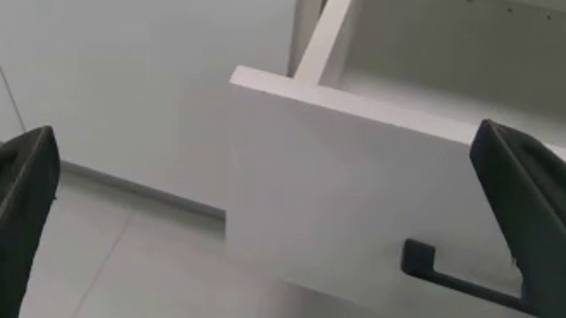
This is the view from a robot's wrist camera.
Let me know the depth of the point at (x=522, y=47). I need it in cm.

roughly 65.7 cm

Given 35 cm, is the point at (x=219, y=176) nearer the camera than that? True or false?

false

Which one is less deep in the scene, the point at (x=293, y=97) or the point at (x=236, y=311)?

the point at (x=293, y=97)

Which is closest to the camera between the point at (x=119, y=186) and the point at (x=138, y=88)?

the point at (x=138, y=88)

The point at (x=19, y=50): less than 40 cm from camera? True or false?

false

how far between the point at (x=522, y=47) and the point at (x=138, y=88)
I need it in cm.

roughly 43.2 cm

